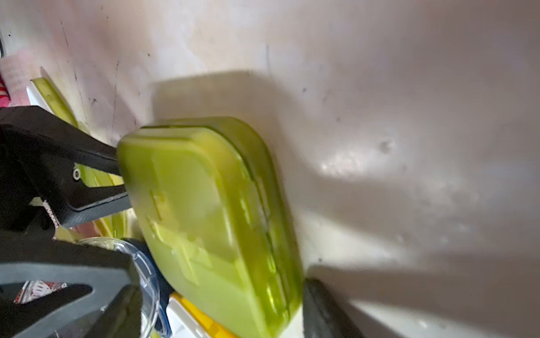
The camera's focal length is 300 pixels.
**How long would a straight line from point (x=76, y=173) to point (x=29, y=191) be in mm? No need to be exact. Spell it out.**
twenty-four millimetres

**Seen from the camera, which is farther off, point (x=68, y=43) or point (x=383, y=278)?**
point (x=68, y=43)

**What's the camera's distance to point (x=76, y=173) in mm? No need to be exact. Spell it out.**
one hundred fifty-five millimetres

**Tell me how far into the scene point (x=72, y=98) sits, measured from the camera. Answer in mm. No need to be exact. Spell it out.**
one hundred ninety-six millimetres

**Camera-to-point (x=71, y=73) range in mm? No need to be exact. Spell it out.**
one hundred seventy-six millimetres

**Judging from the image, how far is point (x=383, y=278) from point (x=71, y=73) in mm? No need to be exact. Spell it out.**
two hundred five millimetres

